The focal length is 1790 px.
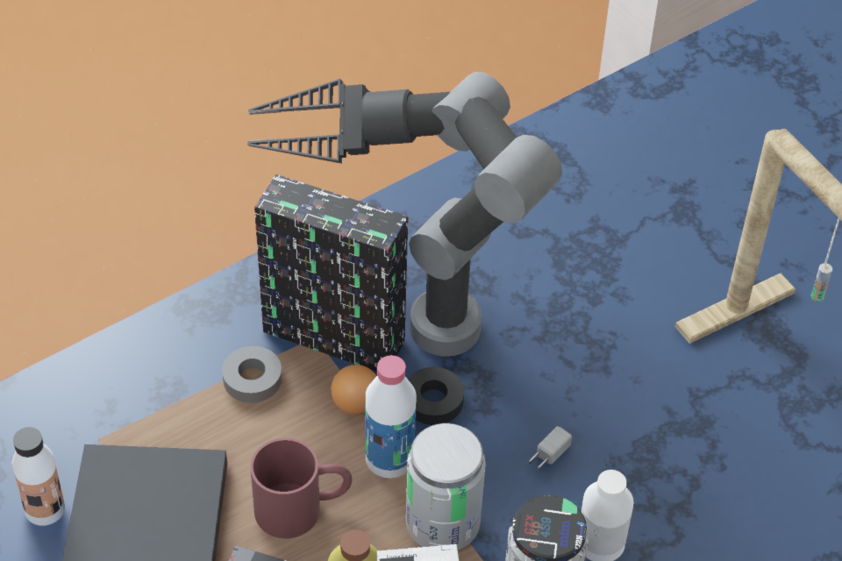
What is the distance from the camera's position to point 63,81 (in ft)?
11.589

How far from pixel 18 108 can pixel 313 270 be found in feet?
5.363

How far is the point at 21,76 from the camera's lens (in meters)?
3.539

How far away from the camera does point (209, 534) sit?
1.933m

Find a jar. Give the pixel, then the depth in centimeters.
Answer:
[445, 486], 185.9 centimeters

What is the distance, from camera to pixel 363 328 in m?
2.064

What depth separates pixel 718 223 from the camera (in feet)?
7.489

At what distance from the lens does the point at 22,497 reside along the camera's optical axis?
1.938 meters

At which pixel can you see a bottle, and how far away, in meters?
(607,515), 1.890 meters

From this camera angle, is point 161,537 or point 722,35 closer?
point 161,537

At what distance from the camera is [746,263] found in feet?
6.897

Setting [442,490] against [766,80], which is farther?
[766,80]

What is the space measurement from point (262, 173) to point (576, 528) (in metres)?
1.704

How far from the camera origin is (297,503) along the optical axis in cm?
191.7

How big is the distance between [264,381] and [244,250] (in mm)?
1201

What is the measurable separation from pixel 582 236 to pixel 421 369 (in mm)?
308

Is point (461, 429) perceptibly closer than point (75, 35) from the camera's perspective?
Yes

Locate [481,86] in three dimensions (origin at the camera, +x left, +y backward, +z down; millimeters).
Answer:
(-69, -2061, -223)

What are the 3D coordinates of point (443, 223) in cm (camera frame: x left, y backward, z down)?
(-2.5, -199.2, -6.4)
